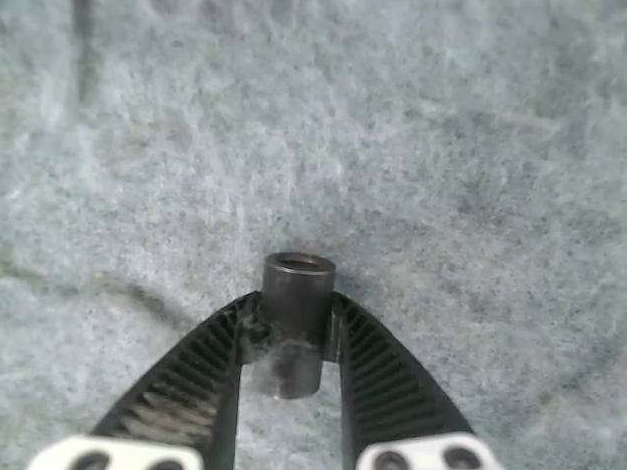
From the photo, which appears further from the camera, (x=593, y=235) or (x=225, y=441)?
(x=593, y=235)

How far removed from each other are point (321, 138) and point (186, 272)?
53 millimetres

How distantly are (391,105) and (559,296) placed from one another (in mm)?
73

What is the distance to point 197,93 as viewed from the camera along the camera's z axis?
11.5cm

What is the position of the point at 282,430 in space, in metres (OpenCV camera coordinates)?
(-0.010, 0.061, 0.140)

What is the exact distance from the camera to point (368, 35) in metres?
0.112

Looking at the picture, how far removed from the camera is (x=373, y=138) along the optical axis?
118mm

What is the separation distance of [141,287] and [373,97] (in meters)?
0.083

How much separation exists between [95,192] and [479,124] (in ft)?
0.340

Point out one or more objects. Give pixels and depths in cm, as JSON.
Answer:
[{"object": "dark sleeve", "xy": [297, 284], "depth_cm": 11.0}]

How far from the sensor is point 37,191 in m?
0.121

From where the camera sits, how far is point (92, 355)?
0.133 metres

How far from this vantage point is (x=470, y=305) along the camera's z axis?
5.15 inches

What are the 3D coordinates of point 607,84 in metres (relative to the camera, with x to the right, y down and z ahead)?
(0.075, -0.039, 0.116)

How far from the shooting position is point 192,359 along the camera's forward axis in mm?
99

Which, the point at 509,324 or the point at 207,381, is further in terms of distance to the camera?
the point at 509,324

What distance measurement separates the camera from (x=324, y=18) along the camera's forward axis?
111mm
